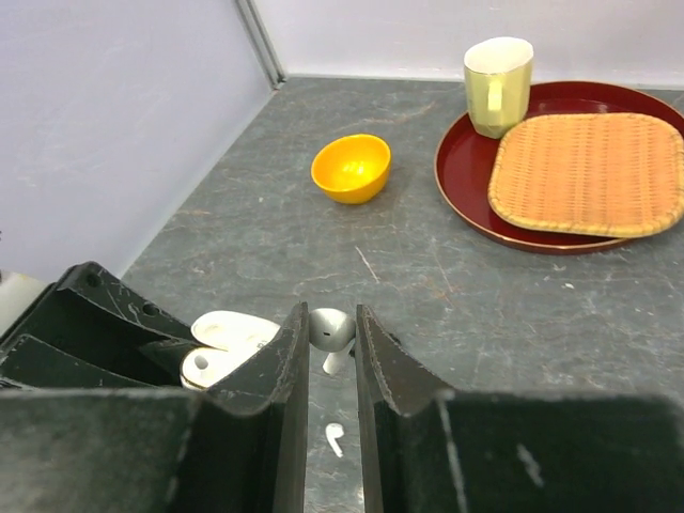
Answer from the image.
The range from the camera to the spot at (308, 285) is 0.542m.
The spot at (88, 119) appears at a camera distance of 0.630m.
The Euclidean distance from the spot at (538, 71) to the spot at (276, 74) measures 0.534m.
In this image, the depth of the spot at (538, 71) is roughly 0.663m.
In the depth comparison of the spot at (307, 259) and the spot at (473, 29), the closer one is the spot at (307, 259).
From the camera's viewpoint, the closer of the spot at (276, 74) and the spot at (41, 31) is the spot at (41, 31).
